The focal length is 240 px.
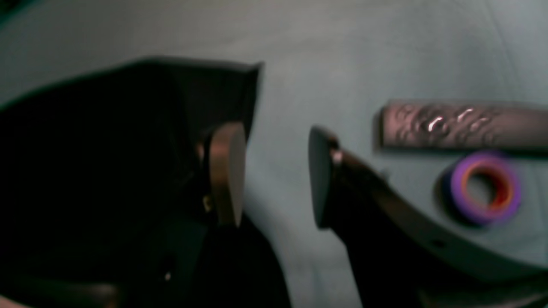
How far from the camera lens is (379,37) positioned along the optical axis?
25.0 cm

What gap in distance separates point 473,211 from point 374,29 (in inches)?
7.85

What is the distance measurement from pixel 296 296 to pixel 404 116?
0.187 m

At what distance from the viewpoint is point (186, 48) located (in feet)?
0.895

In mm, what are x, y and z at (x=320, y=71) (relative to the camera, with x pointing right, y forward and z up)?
(47, 247, 87)

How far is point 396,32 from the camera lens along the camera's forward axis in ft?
0.818

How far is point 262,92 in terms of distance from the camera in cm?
24.8

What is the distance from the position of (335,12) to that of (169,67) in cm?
19.7

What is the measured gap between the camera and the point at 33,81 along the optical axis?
0.287m

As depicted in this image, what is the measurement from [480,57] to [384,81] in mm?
99

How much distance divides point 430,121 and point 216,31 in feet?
0.807

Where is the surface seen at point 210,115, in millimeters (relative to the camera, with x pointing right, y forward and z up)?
(-64, 230, 38)

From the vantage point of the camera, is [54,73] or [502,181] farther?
[54,73]

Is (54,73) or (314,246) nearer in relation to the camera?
(314,246)

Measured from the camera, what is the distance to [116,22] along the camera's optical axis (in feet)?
0.972

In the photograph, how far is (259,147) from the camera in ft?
0.768

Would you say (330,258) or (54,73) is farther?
(54,73)

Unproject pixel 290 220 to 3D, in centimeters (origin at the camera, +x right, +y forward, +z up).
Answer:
(1.4, 21.6, -6.1)

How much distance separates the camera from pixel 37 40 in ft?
1.007

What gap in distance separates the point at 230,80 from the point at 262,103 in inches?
1.81

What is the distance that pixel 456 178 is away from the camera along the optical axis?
196 millimetres
